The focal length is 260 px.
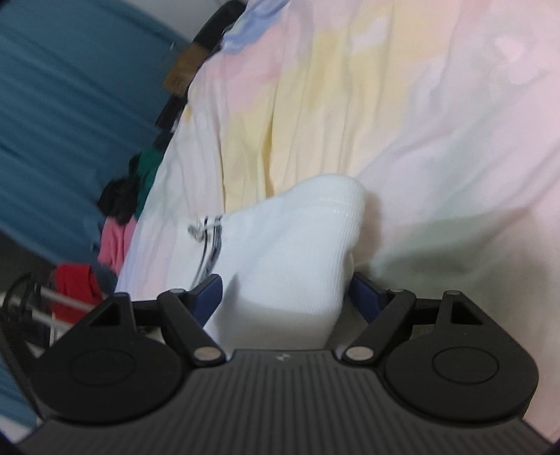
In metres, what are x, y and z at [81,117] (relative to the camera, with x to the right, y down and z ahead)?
(-1.247, -0.637, 1.113)

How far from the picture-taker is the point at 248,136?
0.947 feet

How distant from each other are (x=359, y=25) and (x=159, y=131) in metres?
1.556

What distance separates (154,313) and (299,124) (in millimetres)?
203

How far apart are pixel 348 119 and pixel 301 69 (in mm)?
120

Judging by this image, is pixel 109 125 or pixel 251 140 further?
pixel 109 125

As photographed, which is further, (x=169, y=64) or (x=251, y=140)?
(x=169, y=64)

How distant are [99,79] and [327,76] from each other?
1.685 meters

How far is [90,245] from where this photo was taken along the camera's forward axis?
121.6 cm

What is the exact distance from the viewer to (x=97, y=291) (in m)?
1.037

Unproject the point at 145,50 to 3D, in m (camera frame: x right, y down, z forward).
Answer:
(-0.950, -1.154, 1.279)

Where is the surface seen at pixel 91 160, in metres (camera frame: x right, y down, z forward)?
(-1.174, -0.369, 1.212)

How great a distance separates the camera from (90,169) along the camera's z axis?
1.216 metres

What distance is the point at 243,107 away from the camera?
1.060 feet

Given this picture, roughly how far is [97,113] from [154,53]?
0.564 m

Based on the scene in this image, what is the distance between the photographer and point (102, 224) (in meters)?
1.240

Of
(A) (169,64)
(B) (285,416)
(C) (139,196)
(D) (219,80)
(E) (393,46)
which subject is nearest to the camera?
(B) (285,416)

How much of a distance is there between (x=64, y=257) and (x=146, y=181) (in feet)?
2.599

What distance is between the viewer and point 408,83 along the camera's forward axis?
15.9 cm

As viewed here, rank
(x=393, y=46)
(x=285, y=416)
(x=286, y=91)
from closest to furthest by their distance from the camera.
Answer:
(x=285, y=416) → (x=393, y=46) → (x=286, y=91)

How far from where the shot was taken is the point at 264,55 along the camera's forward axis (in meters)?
0.347

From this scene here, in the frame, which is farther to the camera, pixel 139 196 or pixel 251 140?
pixel 139 196

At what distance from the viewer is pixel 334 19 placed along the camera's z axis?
0.240 metres
